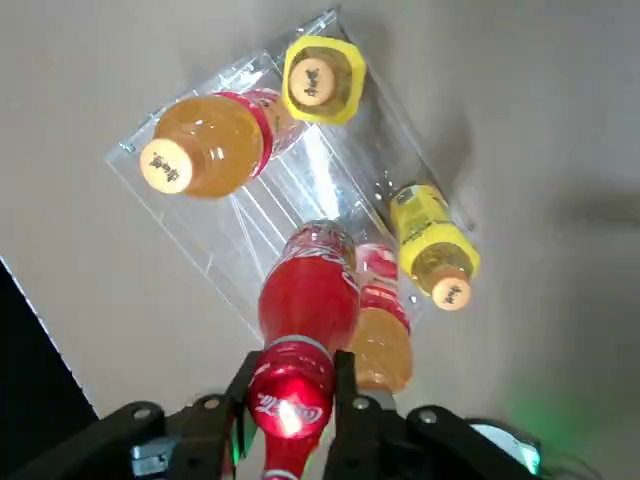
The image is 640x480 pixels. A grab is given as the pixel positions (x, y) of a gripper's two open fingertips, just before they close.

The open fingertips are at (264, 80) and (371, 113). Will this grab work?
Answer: Yes

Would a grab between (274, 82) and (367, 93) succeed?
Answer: Yes

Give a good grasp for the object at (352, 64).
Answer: [[292, 30], [337, 139]]

